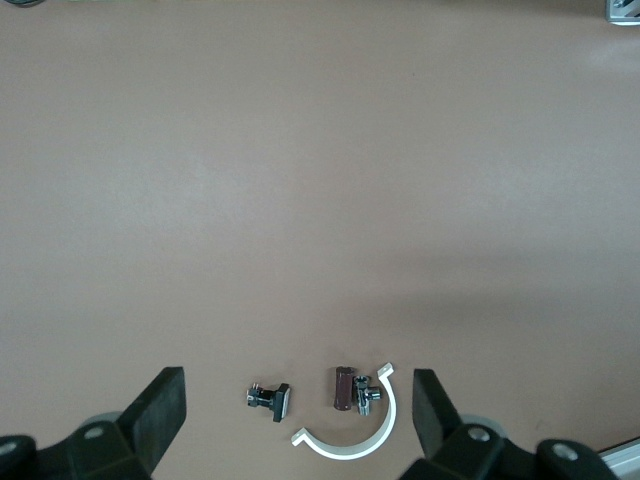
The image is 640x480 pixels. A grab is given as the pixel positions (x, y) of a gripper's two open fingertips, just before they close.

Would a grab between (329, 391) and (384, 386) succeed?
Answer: No

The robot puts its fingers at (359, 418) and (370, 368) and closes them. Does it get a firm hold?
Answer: Yes

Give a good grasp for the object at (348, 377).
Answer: [[349, 415], [367, 367]]

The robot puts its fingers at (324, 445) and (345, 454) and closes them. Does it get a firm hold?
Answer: No

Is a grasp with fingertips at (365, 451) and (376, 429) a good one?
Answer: No

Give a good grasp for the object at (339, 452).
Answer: [[370, 418], [402, 423]]

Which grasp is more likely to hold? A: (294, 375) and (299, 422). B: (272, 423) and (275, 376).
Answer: B

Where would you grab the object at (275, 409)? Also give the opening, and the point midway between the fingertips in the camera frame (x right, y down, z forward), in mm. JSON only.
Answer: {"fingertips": [[269, 382], [269, 420]], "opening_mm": 62, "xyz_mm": [-85, 250, 615]}

